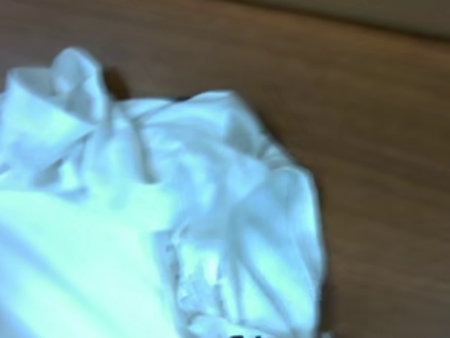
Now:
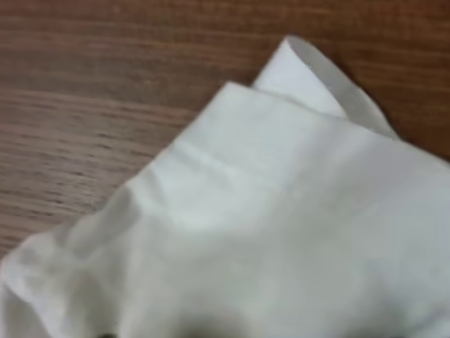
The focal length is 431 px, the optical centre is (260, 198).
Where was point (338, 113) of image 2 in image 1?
[256, 131]
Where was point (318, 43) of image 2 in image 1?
[252, 103]
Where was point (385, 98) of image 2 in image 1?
[275, 128]
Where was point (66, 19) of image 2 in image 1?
[144, 76]
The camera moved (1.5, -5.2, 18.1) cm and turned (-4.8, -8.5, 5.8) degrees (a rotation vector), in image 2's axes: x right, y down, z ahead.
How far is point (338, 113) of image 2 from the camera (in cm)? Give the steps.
Same point in image 1: (256, 131)
Lens distortion: small
Corrected for the turn = (256, 131) rotated by (4.8, 8.5, -5.8) degrees = (312, 90)
Disparity in x = 312 - 338 = -26 px
Pixels from centre = 312 - 260 = 52 px
Depth = (focal length × move right - pixels from centre × move ahead) / disparity = (431 × 1.5 - 52 × 18.1) / (-26) = (646.5 - 941.2) / (-26) = -294.7 / (-26) = 11.3 cm
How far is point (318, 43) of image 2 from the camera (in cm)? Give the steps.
Same point in image 1: (252, 103)
Lens distortion: small
Corrected for the turn = (252, 103) rotated by (4.8, 8.5, -5.8) degrees = (305, 62)
Disparity in y = 62 - 43 = 19 px
Pixels from centre = 62 - 198 = -136 px
Depth = (focal length × move down - pixels from centre × move ahead) / disparity = (431 × (-5.2) - (-136) × 18.1) / 19 = (-2241.2 - (-2461.6)) / 19 = 220.4 / 19 = 11.6 cm
